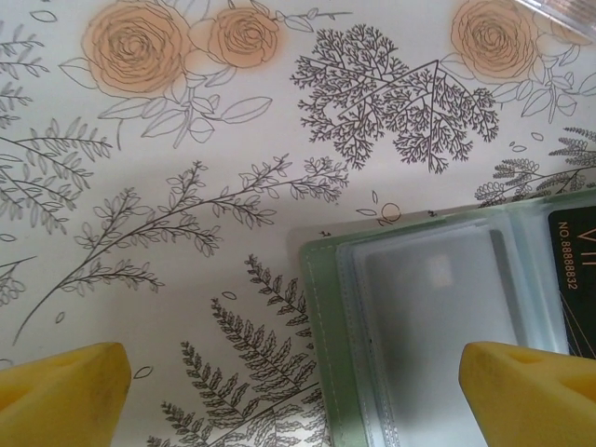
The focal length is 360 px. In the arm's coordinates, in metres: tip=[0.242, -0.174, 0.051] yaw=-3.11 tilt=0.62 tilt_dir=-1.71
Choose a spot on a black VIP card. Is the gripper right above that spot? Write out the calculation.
Black VIP card: at (572, 225)
Where the gripper would land: (295, 336)
Gap right in the image ~ 0.105 m
Gap up in the image ~ 0.039 m
Image right, in the arm's axes = (cos(yaw), sin(yaw)) = (cos(-3.11), sin(-3.11)) = (-1.000, -0.032)
Image up, in the arm's axes = (-sin(yaw), cos(yaw)) = (0.032, -1.000)
Move = gap right * image right + gap up * image up = 0.105 * (-1.000, -0.032) + 0.039 * (0.032, -1.000) = (-0.104, -0.042) m
New position = tip + move = (0.242, -0.174) + (-0.104, -0.042) = (0.138, -0.216) m
Length of the move = sqrt((-0.104)**2 + (-0.042)**2) = 0.112 m
Lined up (within 0.02 m)? 0.112 >= 0.02, so no
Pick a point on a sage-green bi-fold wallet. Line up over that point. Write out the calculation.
Sage-green bi-fold wallet: at (400, 297)
Where the gripper would land: (295, 336)
Gap right in the image ~ 0.035 m
Gap up in the image ~ 0.013 m
Image right, in the arm's axes = (cos(yaw), sin(yaw)) = (cos(-3.11), sin(-3.11)) = (-1.000, -0.032)
Image up, in the arm's axes = (-sin(yaw), cos(yaw)) = (0.032, -1.000)
Move = gap right * image right + gap up * image up = 0.035 * (-1.000, -0.032) + 0.013 * (0.032, -1.000) = (-0.035, -0.014) m
New position = tip + move = (0.242, -0.174) + (-0.035, -0.014) = (0.207, -0.188) m
Length of the move = sqrt((-0.035)**2 + (-0.014)**2) = 0.038 m
Lined up before the move (within 0.02 m)? 0.038 >= 0.02, so no
